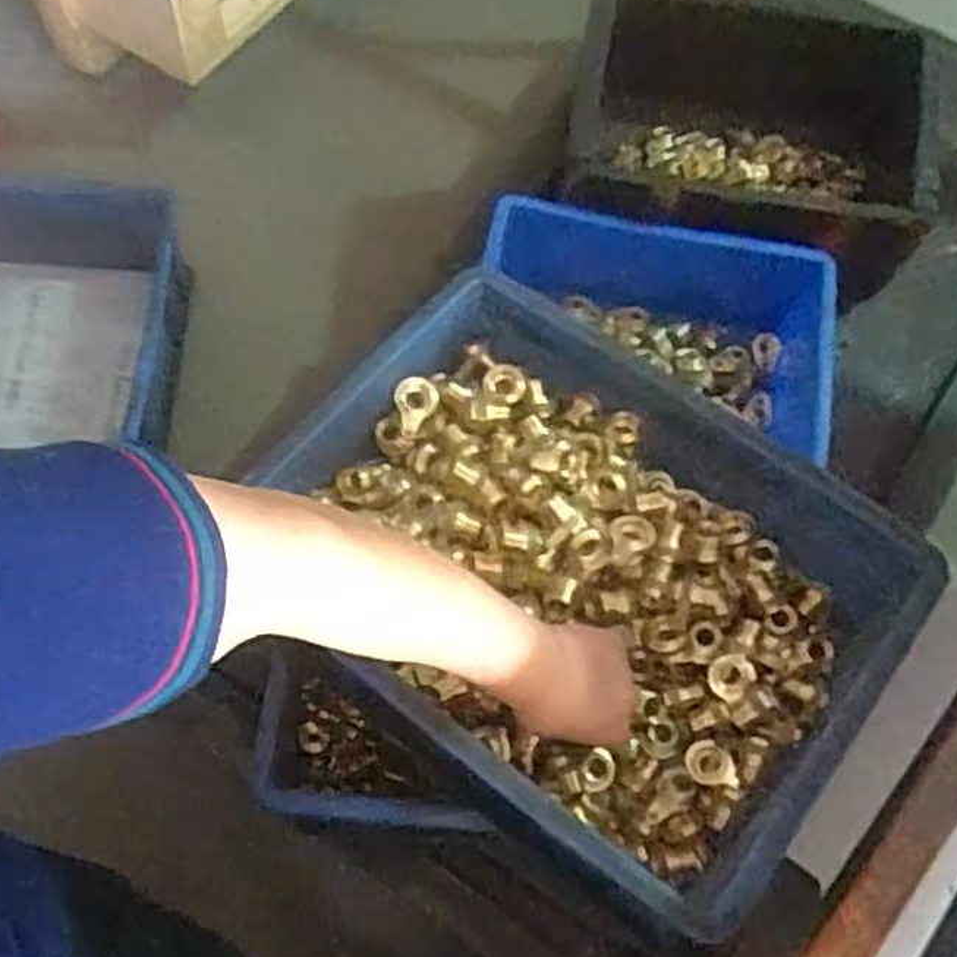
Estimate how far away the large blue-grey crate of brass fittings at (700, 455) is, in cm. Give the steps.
Endpoints: (272, 449), (824, 790)
Actual size ≈ 46.0 cm
Apparent size = sqrt((824 - 272)^2 + (790 - 449)^2) = 649 px
Focal length ≈ 950 px
Distance = focal length * actual size / apparent size = 950 * 46.0 / 649 = 67.3 cm
